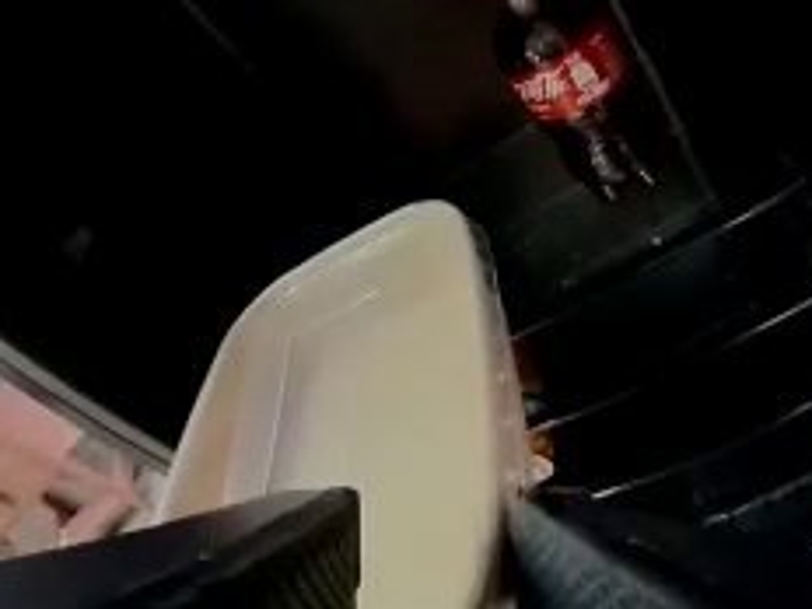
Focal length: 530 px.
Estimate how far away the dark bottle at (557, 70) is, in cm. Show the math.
Actual size ≈ 6.1 cm
Edges: (520, 94), (619, 33)
Size in pixels = sqrt((619 - 520)^2 + (94 - 33)^2) = 116 px
Distance = focal length * actual size / size in pixels = 530 * 6.1 / 116 = 27.9 cm
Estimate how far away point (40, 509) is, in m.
1.807
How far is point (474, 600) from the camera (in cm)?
9.7
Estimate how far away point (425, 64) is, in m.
0.452
